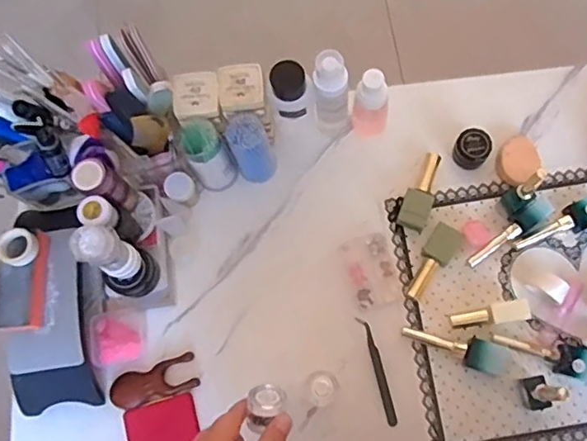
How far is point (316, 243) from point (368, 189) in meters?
0.086

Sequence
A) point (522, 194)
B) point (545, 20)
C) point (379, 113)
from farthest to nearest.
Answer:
point (545, 20)
point (379, 113)
point (522, 194)

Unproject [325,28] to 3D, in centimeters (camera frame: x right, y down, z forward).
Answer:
(9.7, -58.2, 176.4)

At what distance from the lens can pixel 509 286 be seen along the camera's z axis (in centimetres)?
62.1

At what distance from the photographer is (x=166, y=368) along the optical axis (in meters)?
0.622

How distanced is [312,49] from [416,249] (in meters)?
1.286

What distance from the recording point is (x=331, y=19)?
69.11 inches

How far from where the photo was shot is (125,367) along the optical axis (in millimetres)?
628

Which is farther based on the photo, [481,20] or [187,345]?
[481,20]

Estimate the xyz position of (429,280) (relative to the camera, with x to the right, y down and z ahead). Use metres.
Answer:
(0.148, 0.065, 0.624)

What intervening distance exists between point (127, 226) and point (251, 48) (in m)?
1.361

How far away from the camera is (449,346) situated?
1.950 feet

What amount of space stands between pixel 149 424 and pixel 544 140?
540mm

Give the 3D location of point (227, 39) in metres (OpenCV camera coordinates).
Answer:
(-0.212, -0.589, 1.910)

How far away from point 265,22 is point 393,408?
1509mm

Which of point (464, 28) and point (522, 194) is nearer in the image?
point (522, 194)

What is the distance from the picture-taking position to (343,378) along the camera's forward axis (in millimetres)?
611

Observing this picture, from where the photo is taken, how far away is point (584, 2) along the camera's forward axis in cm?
175.5

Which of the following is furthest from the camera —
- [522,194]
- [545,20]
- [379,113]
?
[545,20]

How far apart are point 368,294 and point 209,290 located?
0.568ft

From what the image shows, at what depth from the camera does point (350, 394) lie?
0.608 metres

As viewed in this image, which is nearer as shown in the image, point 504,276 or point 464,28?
point 504,276

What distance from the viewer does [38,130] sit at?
56.4 cm
